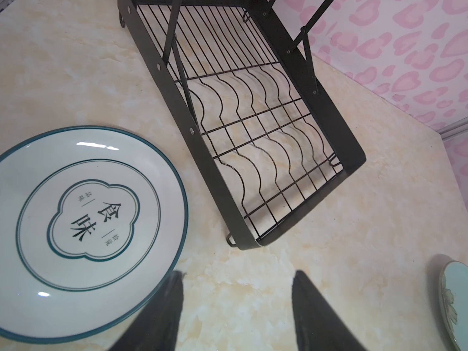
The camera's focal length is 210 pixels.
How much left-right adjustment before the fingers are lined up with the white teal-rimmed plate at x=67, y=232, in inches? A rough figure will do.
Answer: Roughly 7 inches to the left for the white teal-rimmed plate at x=67, y=232.
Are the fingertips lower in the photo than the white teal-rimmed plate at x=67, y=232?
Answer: Yes.
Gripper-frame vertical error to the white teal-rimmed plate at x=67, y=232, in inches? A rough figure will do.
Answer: In the end effector's frame, the vertical correction needed to align with the white teal-rimmed plate at x=67, y=232 is 3 inches down.
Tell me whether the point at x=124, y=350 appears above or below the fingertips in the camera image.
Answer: The point at x=124, y=350 appears below the fingertips in the camera image.
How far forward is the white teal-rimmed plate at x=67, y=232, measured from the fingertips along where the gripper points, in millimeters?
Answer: Approx. 106 millimeters.
